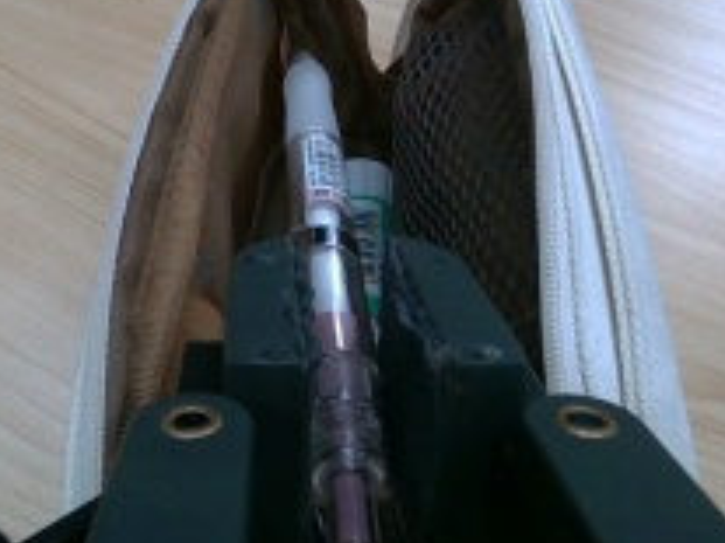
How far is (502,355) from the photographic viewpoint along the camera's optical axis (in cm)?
7.7

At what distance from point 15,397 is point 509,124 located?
0.151 meters

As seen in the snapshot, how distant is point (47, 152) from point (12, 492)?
0.120 meters

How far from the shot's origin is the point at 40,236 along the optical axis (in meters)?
0.237

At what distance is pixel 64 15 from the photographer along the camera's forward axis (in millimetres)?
297

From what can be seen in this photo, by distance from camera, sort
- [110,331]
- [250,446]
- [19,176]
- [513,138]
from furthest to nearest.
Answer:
[19,176]
[513,138]
[110,331]
[250,446]

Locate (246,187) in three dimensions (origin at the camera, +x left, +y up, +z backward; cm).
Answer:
(2.6, 1.9, -16.6)

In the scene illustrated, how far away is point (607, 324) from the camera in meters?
0.110

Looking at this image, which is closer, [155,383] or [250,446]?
[250,446]

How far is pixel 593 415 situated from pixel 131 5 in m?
0.285

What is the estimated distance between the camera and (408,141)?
188 millimetres

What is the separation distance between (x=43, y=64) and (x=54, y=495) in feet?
0.554

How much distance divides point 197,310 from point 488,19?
0.106 m

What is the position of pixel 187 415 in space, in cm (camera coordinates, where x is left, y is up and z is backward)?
(1.7, -1.4, -7.1)

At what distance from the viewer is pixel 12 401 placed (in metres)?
0.207

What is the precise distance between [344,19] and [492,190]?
9.4cm

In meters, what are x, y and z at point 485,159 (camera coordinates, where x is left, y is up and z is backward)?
(-0.025, 0.023, -0.158)

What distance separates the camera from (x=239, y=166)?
0.533 ft

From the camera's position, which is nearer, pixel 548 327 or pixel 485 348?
pixel 485 348

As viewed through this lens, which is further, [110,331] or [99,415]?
[110,331]

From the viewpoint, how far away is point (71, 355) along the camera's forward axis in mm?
216

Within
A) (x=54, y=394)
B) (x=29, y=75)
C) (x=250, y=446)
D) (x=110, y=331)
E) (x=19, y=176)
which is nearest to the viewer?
(x=250, y=446)

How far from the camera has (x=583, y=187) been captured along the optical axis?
0.397ft
